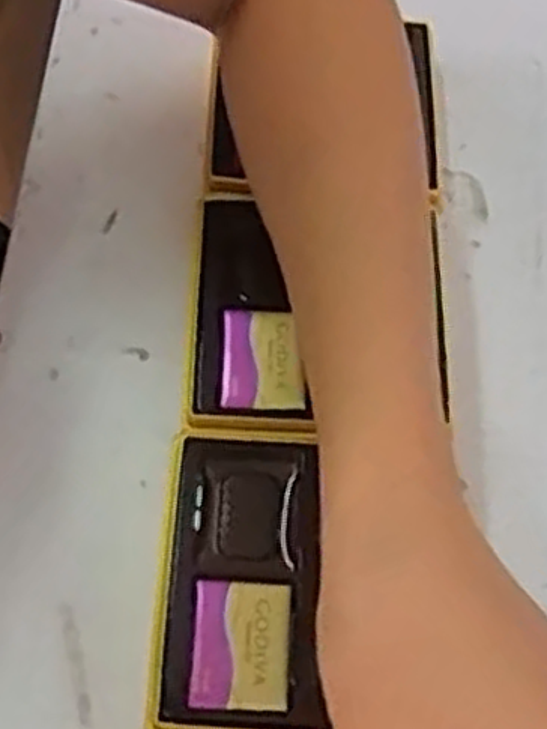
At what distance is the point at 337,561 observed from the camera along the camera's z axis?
277 mm

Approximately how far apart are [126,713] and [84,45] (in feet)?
0.976

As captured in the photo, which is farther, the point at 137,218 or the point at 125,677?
the point at 137,218

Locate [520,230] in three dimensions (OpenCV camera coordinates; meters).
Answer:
(0.107, -0.058, 0.431)

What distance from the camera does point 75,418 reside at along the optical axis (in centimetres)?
38.6

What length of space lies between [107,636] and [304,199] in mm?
161

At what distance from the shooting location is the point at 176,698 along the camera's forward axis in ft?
1.059

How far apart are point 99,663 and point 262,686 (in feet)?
0.194

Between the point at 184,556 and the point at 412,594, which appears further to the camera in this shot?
the point at 184,556

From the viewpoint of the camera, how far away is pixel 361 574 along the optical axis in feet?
0.895

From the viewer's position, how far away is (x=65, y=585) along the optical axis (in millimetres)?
358

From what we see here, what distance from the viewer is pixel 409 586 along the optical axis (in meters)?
0.268

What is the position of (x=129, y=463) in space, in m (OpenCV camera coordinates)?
(-0.053, 0.036, 0.378)

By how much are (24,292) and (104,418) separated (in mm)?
65

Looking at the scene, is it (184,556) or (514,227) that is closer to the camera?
(184,556)

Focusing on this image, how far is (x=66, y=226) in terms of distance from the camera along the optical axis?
1.396 feet

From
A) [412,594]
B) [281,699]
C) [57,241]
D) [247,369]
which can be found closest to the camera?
[412,594]

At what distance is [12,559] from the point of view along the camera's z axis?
1.185 feet

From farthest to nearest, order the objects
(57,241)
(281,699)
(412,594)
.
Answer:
(57,241)
(281,699)
(412,594)

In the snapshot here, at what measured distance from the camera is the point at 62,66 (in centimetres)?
46.1

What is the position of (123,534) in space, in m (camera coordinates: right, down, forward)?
(-0.053, 0.060, 0.365)

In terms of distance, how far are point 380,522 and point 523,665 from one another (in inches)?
1.94

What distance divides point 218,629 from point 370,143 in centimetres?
16.1
